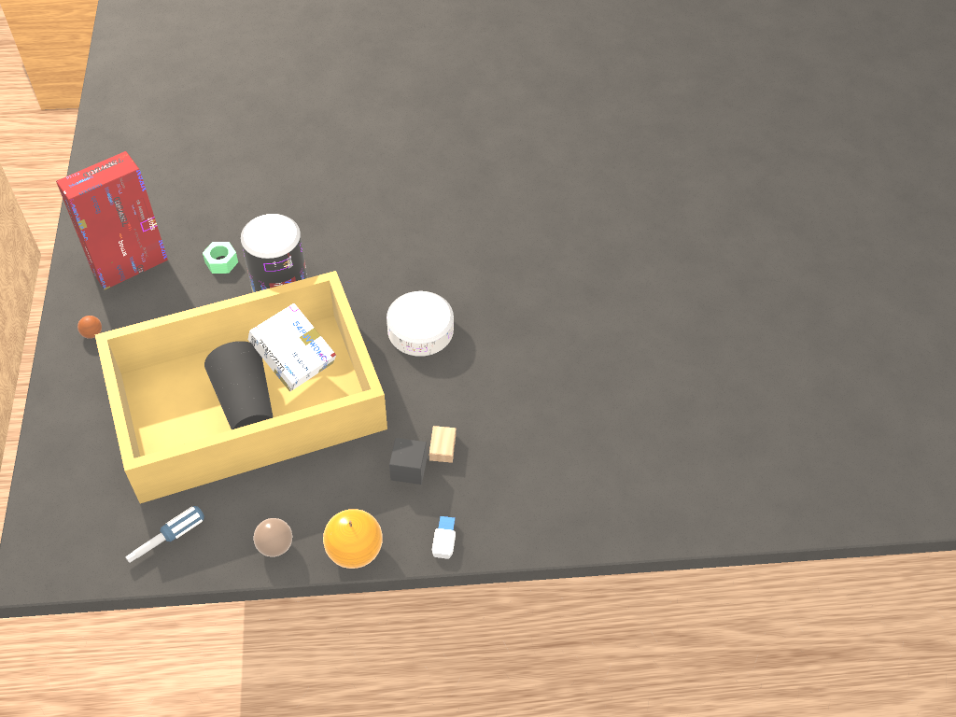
The can at column 273, row 251 has a depth from the camera of 1.4 m.
From the viewpoint of this photo, pixel column 103, row 132 is 1.7 m away.
The distance between the lens and the ball at column 89, row 327 is 1.4 m.
Looking through the camera, pixel column 688, row 59 is about 1.8 m away.
Measured from the camera, the closer of pixel column 703, row 580 and pixel column 45, row 243 is pixel column 703, row 580.
Relative to the camera, pixel column 396, row 479 sits at a depth of 1.3 m.
Pixel column 833, row 547 lies at roughly 1.3 m from the camera.
